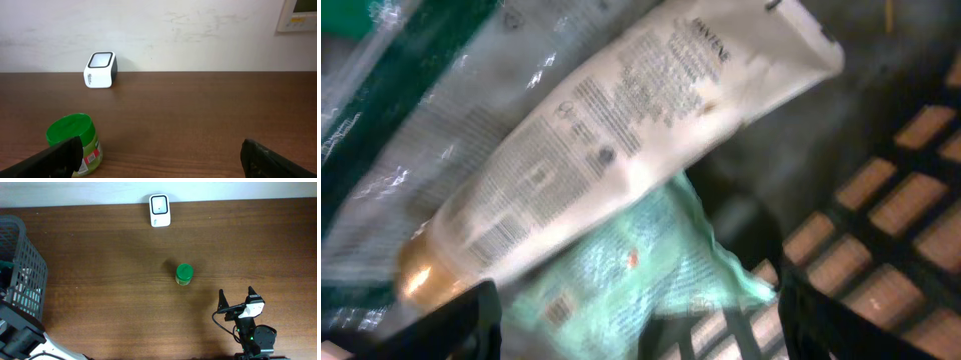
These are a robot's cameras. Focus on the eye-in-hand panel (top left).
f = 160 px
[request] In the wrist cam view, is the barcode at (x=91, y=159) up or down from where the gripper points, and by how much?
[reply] 0.136 metres down
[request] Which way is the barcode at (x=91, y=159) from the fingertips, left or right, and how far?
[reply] 0.104 metres to the left
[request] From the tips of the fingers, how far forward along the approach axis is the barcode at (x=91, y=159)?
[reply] 0.110 metres
